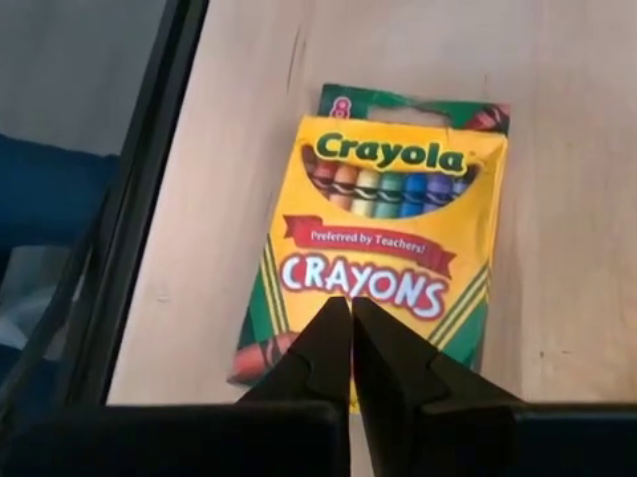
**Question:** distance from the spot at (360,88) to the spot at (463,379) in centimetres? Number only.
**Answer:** 13.1

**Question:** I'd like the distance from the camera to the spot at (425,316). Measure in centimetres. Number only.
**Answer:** 12.6

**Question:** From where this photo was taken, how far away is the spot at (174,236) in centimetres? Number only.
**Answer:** 16.1

